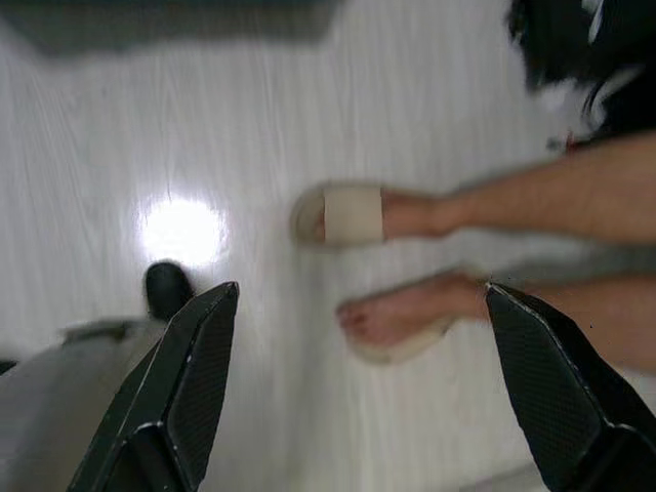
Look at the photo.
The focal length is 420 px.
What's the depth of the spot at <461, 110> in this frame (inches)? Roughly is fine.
27 in
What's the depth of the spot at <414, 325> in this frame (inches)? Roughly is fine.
25 in
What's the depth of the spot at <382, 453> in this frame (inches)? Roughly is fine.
27 in
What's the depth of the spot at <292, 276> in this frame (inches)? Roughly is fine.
25 in
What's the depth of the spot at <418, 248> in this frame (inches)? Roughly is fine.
27 in
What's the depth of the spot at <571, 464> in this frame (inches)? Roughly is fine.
3 in
